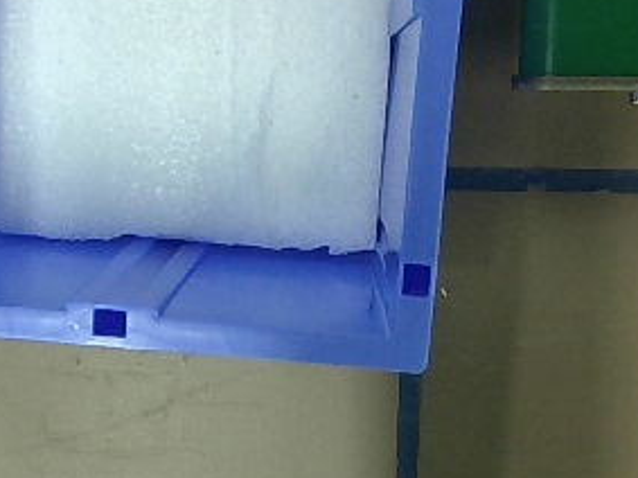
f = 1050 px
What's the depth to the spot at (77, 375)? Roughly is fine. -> That's 0.47 m.
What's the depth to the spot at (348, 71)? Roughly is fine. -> That's 0.42 m.
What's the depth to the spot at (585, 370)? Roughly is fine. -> That's 0.47 m.
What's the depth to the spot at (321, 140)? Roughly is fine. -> That's 0.42 m.
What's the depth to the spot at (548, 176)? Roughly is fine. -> That's 0.46 m.
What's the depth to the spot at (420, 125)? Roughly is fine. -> That's 0.32 m.
